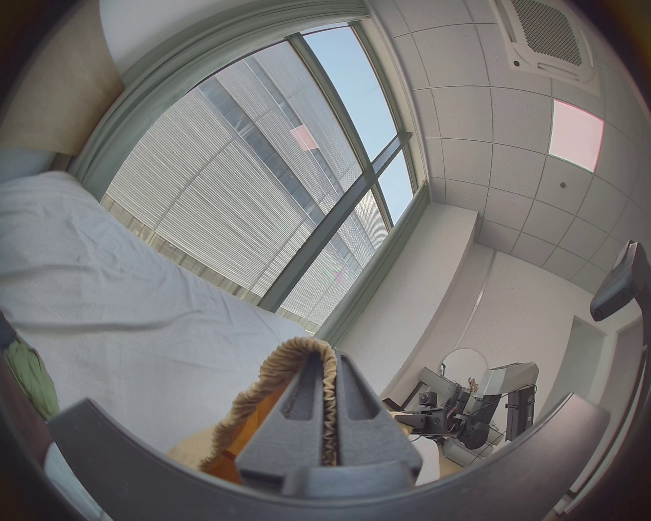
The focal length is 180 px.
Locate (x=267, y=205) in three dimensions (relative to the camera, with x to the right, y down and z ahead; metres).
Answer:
(-0.416, -0.403, 1.202)

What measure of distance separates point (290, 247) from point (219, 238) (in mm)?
580

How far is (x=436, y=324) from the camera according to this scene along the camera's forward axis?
219.8 cm

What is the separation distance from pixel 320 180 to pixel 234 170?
715mm

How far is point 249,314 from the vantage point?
0.983 meters

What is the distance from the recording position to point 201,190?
2.868 feet

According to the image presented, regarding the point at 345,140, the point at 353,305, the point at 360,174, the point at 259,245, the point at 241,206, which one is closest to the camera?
the point at 241,206

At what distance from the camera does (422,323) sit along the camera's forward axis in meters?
1.731

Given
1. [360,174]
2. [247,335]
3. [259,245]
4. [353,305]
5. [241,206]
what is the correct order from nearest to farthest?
[247,335]
[241,206]
[259,245]
[360,174]
[353,305]

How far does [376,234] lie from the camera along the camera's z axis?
6.903 ft

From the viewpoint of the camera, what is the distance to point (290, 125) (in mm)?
1077

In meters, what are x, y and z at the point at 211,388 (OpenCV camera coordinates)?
(-0.284, 0.318, 0.329)

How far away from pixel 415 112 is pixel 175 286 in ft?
8.418

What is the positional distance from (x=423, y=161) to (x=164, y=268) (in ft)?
9.215

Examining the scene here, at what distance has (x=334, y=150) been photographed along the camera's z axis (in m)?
1.397

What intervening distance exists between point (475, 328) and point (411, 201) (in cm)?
202.2

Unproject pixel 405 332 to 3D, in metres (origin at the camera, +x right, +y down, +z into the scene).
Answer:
(0.889, 0.794, 1.767)

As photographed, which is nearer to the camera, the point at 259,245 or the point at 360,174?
the point at 259,245

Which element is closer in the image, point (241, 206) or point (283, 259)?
point (241, 206)

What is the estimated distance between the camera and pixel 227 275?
3.811 ft

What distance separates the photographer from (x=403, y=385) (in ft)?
6.478

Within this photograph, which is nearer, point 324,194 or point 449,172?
point 324,194

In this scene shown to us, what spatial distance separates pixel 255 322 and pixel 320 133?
148.3cm
